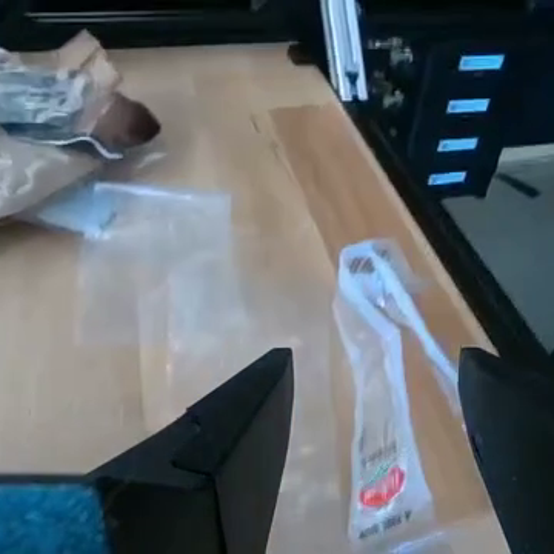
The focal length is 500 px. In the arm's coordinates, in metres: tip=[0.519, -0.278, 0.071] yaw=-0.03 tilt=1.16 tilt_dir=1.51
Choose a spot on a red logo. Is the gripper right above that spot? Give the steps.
Red logo: at (382, 488)
Going straight down, the gripper lands at: (343, 505)
Offset right in the picture ≈ 0.010 m
Offset up in the picture ≈ -0.001 m
Picture right, in the arm's axes = (cos(yaw), sin(yaw)) = (cos(-0.03), sin(-0.03)) = (1.000, -0.030)
Picture up, in the arm's axes = (-sin(yaw), cos(yaw)) = (0.030, 1.000)
Move = offset right × picture right + offset up × picture up = 0.010 × (1.000, -0.030) + (-0.001) × (0.030, 1.000) = (0.010, -0.001) m
New position = tip + move = (0.519, -0.278) + (0.010, -0.001) = (0.529, -0.279) m
Distance to move = √(0.010² + (-0.001)²) = 0.010 m
Lined up (within 0.02 m)? 0.010 < 0.02, so yes
